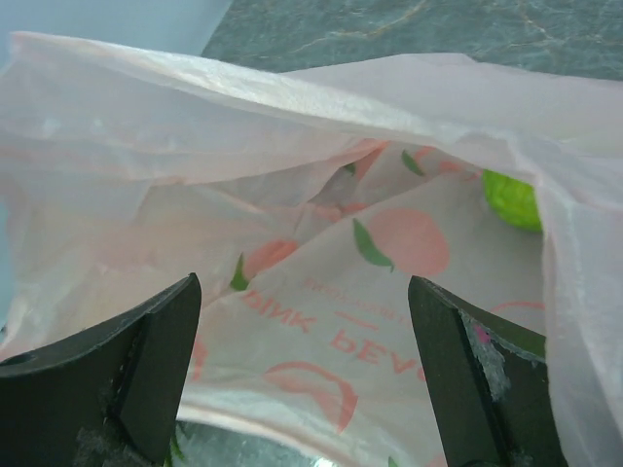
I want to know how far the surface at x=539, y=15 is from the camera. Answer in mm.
Estimated at 372 mm.
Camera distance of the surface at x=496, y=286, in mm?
Its depth is about 303 mm.
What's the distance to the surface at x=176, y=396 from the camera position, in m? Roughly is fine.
I'd estimate 0.12 m.
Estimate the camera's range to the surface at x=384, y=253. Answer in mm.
Roughly 343 mm from the viewpoint.
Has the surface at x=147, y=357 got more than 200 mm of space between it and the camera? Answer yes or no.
No
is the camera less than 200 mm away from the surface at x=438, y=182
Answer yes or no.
No
